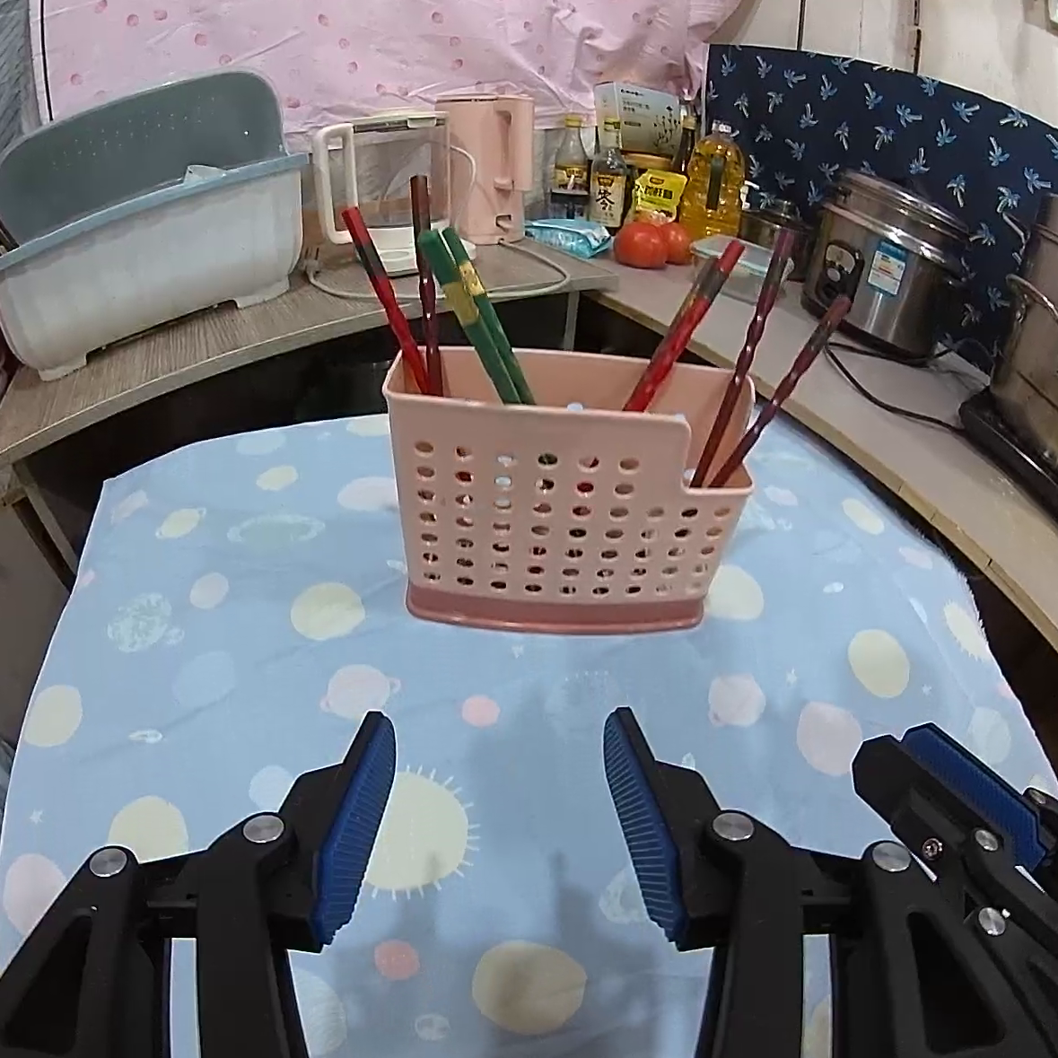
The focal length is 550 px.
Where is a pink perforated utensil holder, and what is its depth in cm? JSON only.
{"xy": [557, 515], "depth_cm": 26.7}
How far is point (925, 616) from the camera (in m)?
0.336
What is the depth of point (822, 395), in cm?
50.6
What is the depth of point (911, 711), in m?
0.280
